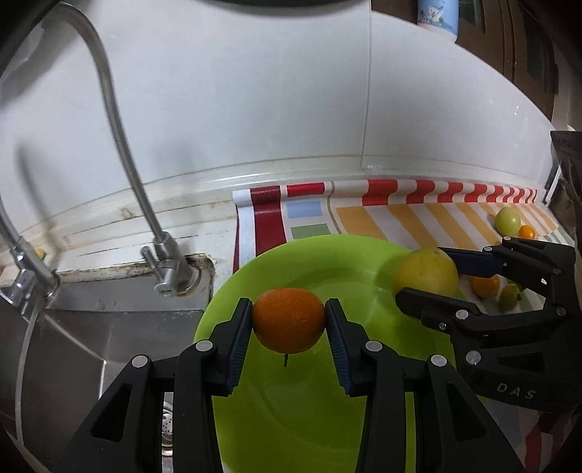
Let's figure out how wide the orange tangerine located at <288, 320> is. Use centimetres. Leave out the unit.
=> 3.7
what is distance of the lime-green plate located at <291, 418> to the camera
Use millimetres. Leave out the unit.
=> 108
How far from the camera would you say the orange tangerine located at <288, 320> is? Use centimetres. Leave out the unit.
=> 10.1
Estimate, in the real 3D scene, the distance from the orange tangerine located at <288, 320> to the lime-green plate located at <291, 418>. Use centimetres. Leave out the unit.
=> 7.1
